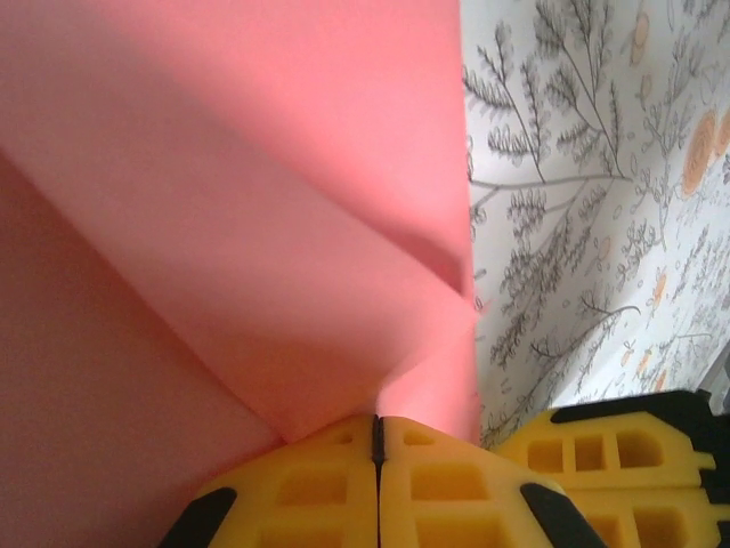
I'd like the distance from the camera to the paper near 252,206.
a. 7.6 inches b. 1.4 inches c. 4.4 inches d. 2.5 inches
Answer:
d
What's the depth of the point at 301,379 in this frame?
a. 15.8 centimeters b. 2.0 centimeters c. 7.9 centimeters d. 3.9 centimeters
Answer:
c
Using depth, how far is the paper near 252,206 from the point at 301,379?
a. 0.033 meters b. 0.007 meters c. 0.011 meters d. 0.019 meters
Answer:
a
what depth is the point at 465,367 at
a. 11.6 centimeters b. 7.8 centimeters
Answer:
a
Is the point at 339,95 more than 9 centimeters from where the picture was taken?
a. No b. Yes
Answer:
a
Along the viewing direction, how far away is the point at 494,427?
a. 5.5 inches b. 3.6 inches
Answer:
a
